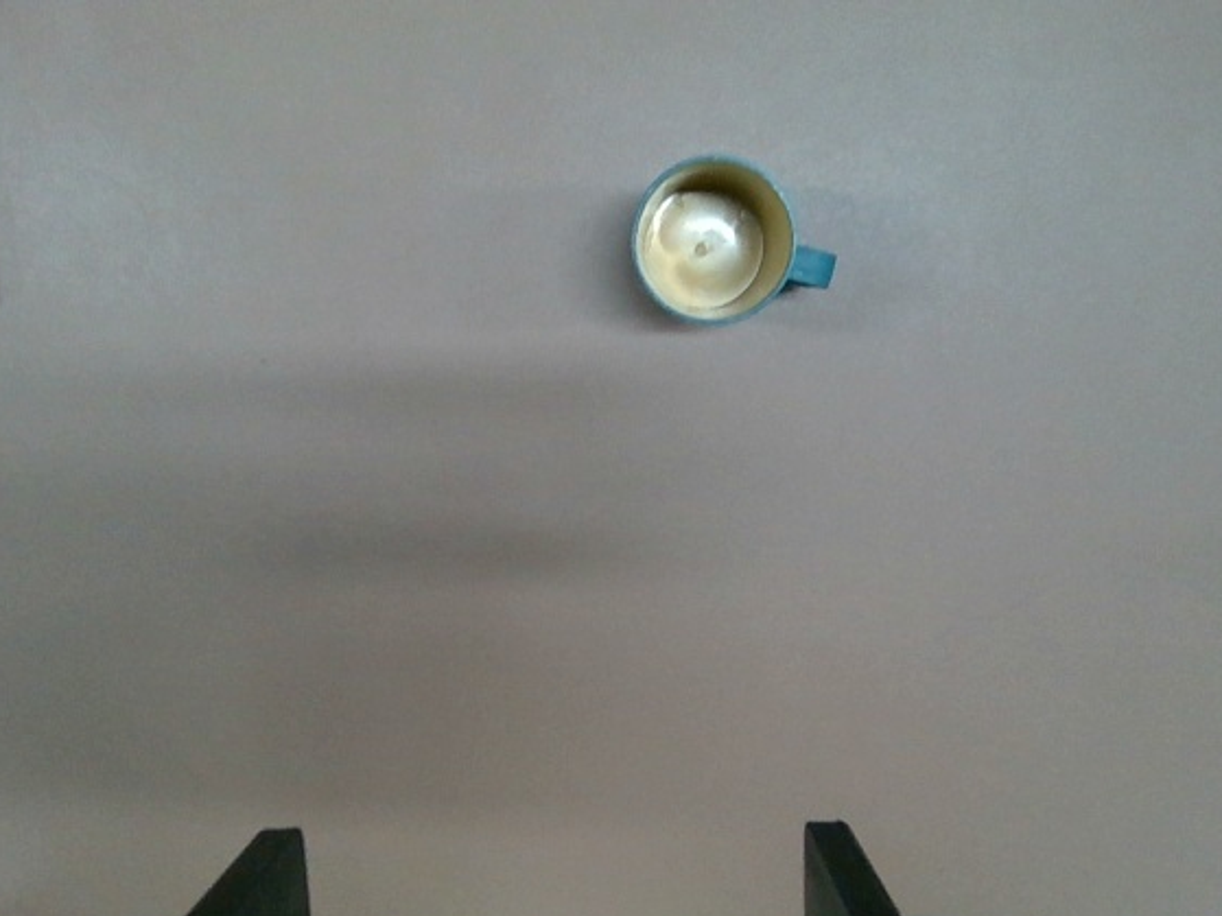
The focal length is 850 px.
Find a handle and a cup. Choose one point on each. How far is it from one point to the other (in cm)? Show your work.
Handle: pixel (812, 272), depth ≈ 49.6 cm
Cup: pixel (720, 250), depth ≈ 51.5 cm
Offset across the image ≈ 5.5 cm
Depth offset = 51.5 − 49.6 = 1.9 cm
Total distance = √(offset across the image² + depth offset²) = √(5.5² + 1.9²) = 5.8 cm
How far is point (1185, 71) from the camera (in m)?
0.47
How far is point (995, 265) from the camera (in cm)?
50.9
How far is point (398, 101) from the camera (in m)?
0.50
